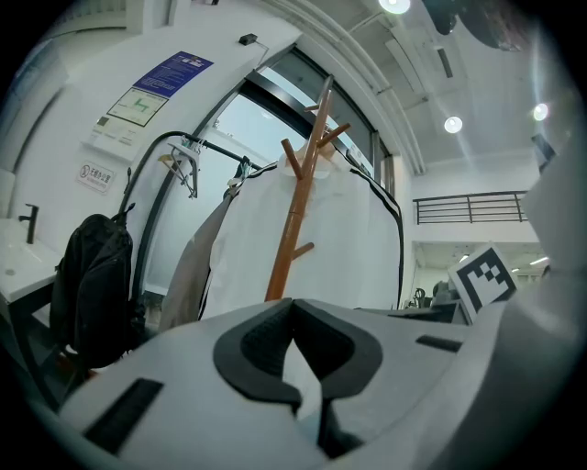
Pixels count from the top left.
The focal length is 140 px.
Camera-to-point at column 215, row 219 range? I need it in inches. 16
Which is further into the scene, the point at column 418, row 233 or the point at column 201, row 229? point at column 418, row 233
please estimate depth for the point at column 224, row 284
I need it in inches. 13
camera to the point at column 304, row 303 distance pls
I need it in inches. 4
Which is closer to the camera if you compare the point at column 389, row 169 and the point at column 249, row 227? point at column 249, row 227
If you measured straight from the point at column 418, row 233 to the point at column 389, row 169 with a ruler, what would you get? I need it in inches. 76
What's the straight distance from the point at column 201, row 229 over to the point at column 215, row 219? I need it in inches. 2
